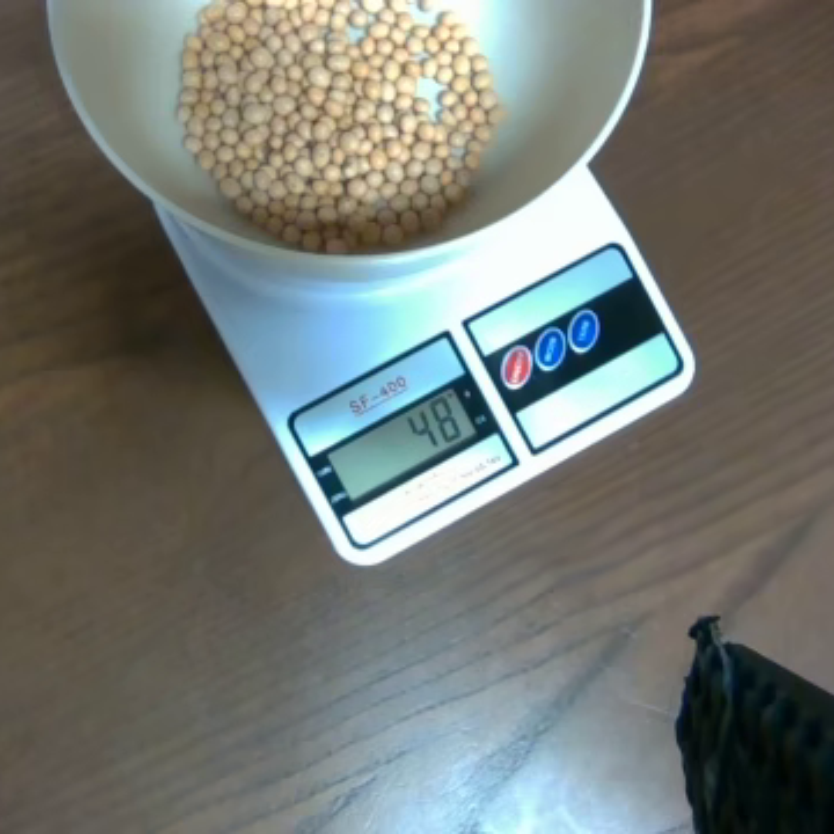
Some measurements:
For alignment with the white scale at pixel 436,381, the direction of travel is right.
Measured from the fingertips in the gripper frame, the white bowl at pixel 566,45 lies 3 inches right, 3 inches up and 8 inches forward.
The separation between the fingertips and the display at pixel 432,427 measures 7 inches.
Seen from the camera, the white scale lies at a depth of 11 inches.
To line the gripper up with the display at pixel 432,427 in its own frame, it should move 1 inch right and 2 inches down.
